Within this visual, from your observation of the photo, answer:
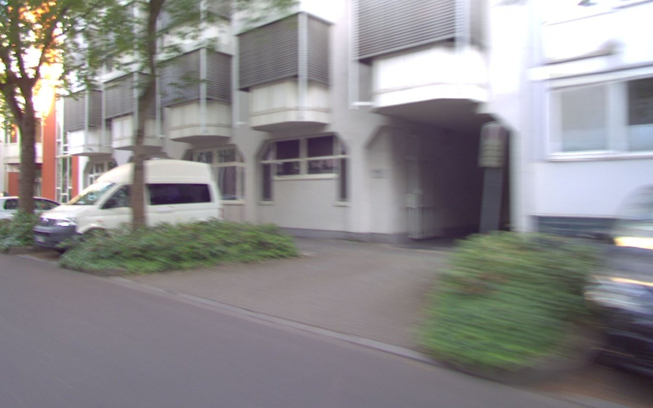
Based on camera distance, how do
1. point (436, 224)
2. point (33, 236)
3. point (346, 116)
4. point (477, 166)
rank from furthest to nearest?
point (477, 166) → point (436, 224) → point (346, 116) → point (33, 236)

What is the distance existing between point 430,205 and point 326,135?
3707 mm

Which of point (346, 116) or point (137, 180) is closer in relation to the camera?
point (137, 180)

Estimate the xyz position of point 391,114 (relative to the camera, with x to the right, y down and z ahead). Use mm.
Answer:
(1723, -2301, 12425)

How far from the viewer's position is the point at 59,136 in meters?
28.9

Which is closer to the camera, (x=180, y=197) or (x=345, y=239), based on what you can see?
(x=345, y=239)

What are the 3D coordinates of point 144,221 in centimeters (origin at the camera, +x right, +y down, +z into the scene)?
(-388, 36, 1010)

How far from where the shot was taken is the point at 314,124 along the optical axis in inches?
550

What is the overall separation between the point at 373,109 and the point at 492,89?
111 inches

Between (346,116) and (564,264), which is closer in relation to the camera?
(564,264)

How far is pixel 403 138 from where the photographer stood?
1333cm

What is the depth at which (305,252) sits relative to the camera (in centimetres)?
1143

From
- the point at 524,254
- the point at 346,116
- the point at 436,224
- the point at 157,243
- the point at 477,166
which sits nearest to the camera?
the point at 524,254

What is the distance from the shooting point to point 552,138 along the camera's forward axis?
9880 mm

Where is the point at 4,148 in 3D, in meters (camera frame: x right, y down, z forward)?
(-23.68, -3.96, 34.41)

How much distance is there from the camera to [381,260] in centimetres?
1036

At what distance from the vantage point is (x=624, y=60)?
896 cm

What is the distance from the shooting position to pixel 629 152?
903 centimetres

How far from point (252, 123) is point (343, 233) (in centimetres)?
427

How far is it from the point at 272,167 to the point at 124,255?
7.39 metres

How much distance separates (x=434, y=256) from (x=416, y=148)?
3889 millimetres

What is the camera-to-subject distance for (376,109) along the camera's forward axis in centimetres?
1178

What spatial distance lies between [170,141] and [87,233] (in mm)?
9347
